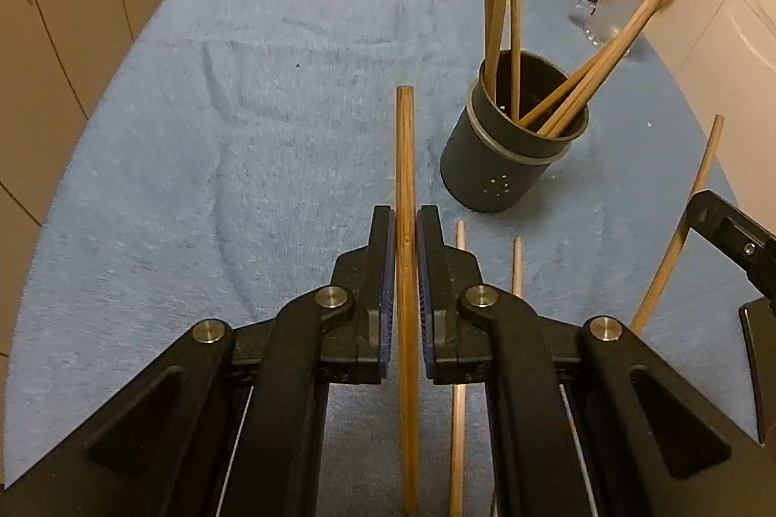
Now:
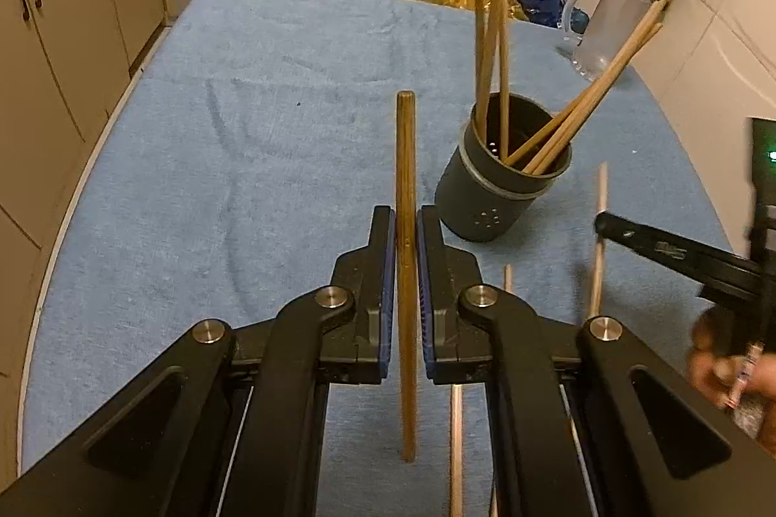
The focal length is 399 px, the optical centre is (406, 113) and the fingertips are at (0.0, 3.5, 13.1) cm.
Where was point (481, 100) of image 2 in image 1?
[490, 56]
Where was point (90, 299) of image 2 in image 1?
[72, 271]
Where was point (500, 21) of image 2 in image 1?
out of view
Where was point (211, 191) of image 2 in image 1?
[201, 157]
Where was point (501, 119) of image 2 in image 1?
[513, 78]
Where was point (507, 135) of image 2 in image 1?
[519, 95]
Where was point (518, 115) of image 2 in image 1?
[530, 75]
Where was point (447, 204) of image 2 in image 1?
[453, 170]
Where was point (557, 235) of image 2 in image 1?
[571, 207]
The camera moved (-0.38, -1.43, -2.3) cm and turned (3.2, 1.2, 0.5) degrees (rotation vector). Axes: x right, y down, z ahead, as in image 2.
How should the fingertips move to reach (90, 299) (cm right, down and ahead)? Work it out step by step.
In image 1: (72, 271)
Lens distortion: too large to triangulate
Estimated depth ≈ 20.0 cm
Right of the camera ≈ -23.3 cm
Down from the camera ≈ 13.7 cm
From the fingertips = (right, down, depth) − fingertips = (-23.3, 13.7, 20.0) − (0.0, 3.5, 13.1) = (-23.3, 10.2, 6.9) cm
Between the fingers? no
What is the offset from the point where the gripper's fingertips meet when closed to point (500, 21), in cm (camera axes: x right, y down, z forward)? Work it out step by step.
In image 1: out of view, so can't triangulate
Estimated depth ≈ 25.3 cm
Right of the camera ≈ 6.2 cm
Down from the camera ≈ -6.1 cm
From the fingertips = (right, down, depth) − fingertips = (6.2, -6.1, 25.3) − (0.0, 3.5, 13.1) = (6.2, -9.6, 12.2) cm
Between the fingers? no
